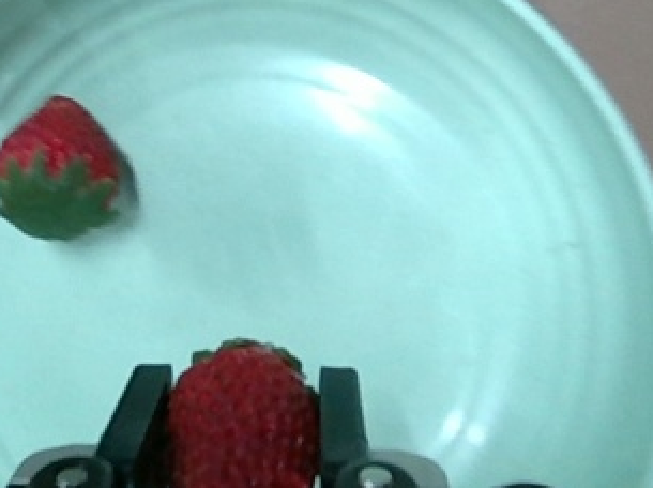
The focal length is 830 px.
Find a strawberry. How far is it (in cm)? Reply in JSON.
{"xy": [243, 407], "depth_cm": 13.7}
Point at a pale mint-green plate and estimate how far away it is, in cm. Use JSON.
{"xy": [401, 189], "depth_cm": 20.7}
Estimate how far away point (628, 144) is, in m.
0.180
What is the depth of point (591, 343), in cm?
19.2
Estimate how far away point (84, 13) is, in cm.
20.8
